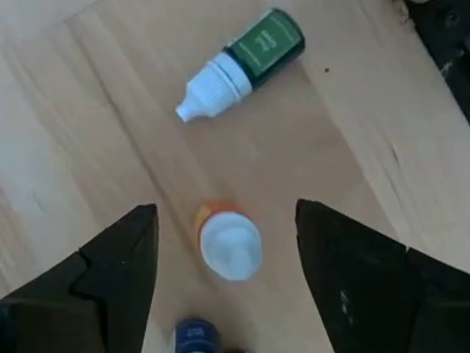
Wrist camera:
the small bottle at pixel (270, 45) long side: 48 millimetres.
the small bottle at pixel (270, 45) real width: 16 millimetres.
